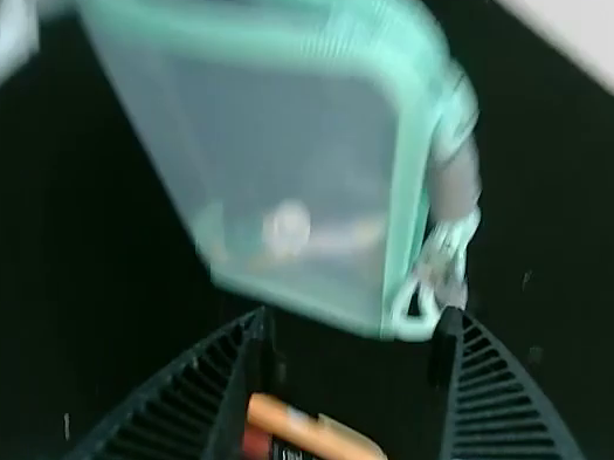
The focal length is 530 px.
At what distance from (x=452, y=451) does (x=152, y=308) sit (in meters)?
0.280

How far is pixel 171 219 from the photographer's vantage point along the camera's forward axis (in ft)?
1.166

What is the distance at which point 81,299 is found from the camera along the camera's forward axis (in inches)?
13.09

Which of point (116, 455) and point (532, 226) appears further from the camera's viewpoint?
point (532, 226)

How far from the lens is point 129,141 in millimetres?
370

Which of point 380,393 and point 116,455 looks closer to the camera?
point 116,455

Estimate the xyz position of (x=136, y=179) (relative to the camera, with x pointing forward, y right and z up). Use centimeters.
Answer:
(36.1, -11.6, 3.4)

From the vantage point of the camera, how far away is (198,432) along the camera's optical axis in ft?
0.307

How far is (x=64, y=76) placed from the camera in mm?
380

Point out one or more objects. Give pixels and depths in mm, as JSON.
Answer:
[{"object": "pens", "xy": [319, 437], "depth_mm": 320}]

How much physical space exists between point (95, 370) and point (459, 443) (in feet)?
0.935

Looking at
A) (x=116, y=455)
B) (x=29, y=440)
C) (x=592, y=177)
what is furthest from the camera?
(x=592, y=177)

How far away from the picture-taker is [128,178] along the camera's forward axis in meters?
0.361

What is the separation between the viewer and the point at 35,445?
0.999 ft

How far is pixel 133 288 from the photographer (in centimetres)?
33.8

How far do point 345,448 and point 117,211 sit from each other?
0.212 meters

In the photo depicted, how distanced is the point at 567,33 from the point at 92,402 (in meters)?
0.422

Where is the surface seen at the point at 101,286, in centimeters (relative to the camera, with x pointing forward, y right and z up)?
(33.6, -13.0, -3.6)
